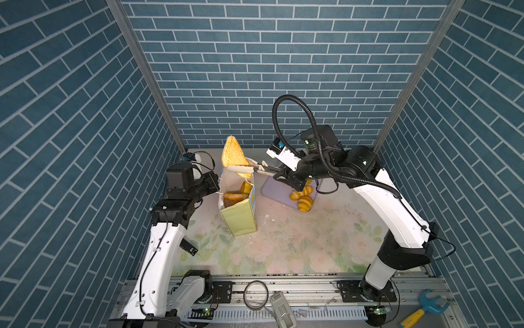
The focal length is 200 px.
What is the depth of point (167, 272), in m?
0.43
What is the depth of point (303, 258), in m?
0.84
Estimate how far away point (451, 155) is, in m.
0.75
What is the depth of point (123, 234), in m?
0.77
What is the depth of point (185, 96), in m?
1.01
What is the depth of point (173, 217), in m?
0.47
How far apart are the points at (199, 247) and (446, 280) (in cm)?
99.1
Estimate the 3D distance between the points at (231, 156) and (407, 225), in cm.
49.1
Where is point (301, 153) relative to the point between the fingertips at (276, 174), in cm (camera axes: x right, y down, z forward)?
7.1, -6.0, -5.8
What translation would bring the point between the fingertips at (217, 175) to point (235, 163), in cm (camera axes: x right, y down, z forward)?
8.6, -4.4, -9.2
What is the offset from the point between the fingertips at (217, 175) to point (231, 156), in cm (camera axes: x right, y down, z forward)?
7.5, -6.5, -10.3
